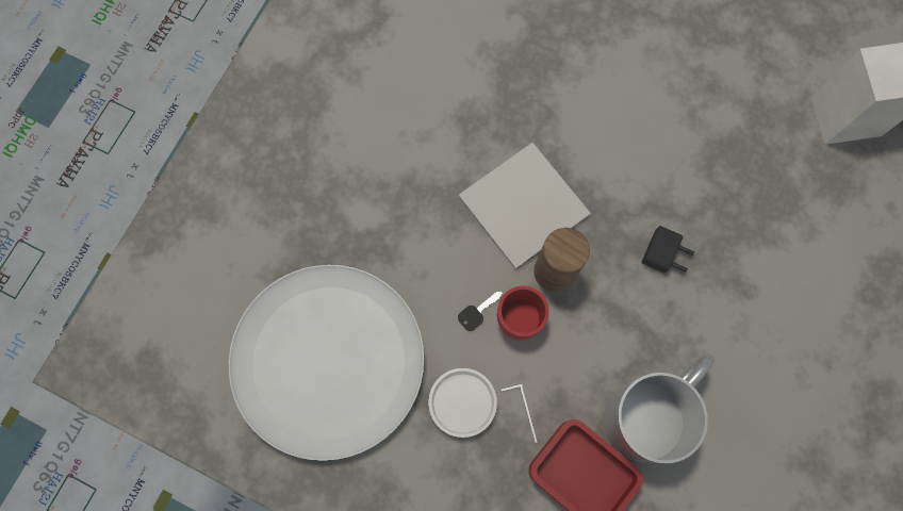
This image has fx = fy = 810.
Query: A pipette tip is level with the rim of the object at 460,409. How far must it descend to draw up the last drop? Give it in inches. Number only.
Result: 0.4
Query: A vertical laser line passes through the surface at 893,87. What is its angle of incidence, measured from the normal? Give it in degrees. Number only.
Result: 0
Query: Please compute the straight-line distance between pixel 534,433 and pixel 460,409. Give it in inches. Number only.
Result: 2.9
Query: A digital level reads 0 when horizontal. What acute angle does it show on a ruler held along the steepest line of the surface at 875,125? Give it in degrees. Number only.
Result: 90
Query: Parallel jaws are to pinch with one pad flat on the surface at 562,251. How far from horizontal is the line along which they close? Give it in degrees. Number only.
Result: 90
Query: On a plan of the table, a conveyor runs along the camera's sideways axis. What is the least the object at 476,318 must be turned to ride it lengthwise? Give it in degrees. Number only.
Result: 40
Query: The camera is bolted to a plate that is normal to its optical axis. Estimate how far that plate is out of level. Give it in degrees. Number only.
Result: 14
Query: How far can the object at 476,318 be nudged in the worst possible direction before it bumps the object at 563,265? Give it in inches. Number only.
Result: 1.4
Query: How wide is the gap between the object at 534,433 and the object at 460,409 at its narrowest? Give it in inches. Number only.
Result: 0.4
